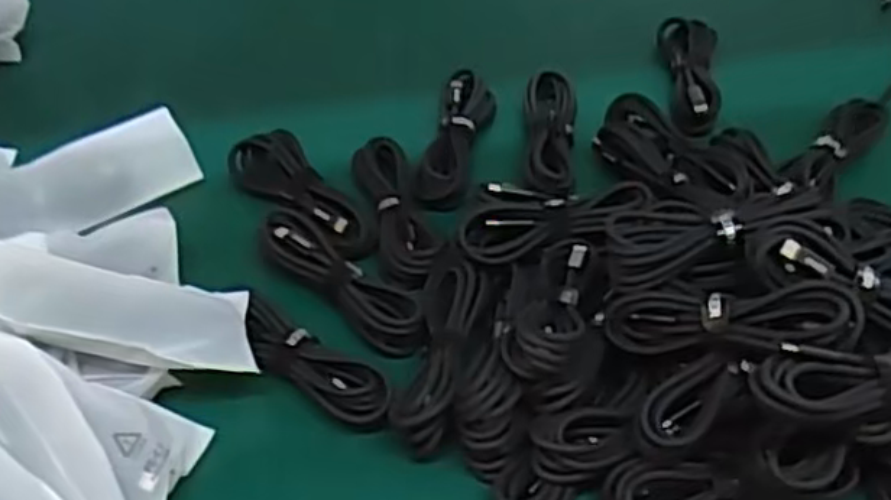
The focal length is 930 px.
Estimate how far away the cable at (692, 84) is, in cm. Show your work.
Opposite edges: (684, 18), (690, 136)
Actual size: about 8.0 cm
Size in the image = sqrt((690 - 684)^2 + (136 - 18)^2) = 118 px
Distance = focal length * actual size / size in the image = 930 * 8.0 / 118 = 63.1 cm
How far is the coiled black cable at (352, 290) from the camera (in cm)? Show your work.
Opposite edges: (263, 221), (422, 342)
Actual size: about 10.7 cm
Size in the image = sqrt((422 - 263)^2 + (342 - 221)^2) = 200 px
Distance = focal length * actual size / size in the image = 930 * 10.7 / 200 = 49.8 cm
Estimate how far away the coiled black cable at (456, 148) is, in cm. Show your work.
Opposite edges: (477, 74), (433, 210)
Actual size: about 8.8 cm
Size in the image = sqrt((477 - 433)^2 + (210 - 74)^2) = 143 px
Distance = focal length * actual size / size in the image = 930 * 8.8 / 143 = 57.2 cm
